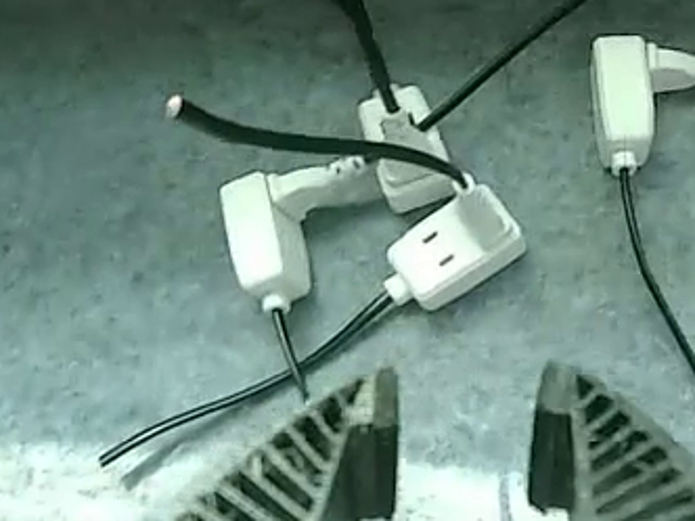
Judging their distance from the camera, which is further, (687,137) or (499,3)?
(499,3)

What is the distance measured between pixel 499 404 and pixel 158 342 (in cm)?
14.1

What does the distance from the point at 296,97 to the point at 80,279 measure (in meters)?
0.119

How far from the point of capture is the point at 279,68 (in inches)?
16.98

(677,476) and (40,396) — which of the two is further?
(40,396)

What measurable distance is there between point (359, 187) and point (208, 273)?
7.2 cm

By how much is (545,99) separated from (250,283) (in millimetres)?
146

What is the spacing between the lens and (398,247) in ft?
1.201

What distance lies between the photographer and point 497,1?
1.365 ft

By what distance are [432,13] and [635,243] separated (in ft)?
0.483

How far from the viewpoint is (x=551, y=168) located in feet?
1.256

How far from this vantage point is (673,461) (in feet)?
0.350

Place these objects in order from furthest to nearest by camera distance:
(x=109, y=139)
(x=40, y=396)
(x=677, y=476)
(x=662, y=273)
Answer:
(x=109, y=139), (x=40, y=396), (x=662, y=273), (x=677, y=476)

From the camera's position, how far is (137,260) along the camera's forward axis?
1.354 feet

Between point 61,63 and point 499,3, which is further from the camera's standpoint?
point 61,63

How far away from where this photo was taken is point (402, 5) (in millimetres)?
427

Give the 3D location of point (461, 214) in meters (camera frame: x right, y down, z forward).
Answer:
(0.044, -0.018, 0.360)

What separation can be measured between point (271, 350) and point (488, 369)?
0.287 ft

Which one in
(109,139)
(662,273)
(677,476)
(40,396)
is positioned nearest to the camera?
(677,476)

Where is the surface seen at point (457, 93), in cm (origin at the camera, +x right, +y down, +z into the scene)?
(4.5, -6.9, 38.6)

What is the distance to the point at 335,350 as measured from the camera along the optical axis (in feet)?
1.240

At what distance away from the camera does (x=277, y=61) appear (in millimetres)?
433

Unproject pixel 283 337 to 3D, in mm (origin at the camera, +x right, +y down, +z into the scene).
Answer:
(-24, 29, 368)
